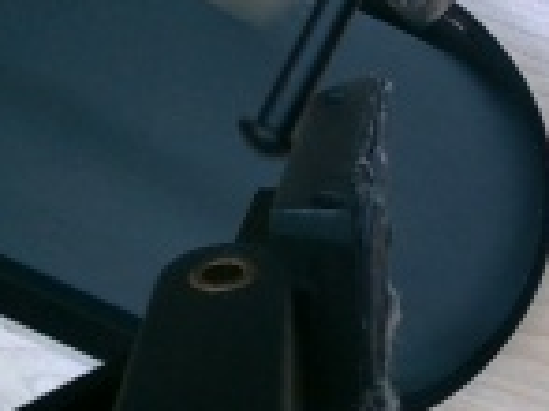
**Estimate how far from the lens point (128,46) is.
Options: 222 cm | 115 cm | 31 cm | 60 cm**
31 cm

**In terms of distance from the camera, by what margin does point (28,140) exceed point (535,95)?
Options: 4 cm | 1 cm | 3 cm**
4 cm

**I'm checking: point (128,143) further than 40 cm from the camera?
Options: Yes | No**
No

